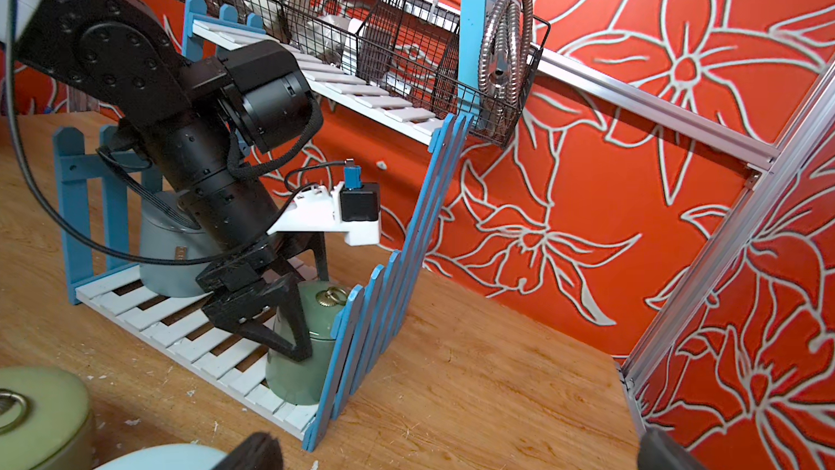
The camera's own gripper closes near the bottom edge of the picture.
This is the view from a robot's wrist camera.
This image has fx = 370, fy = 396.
the small sage green canister at <15, 423> z distance from camera (centimetres):
20
lateral correction for the small sage green canister at <15, 423>:
left
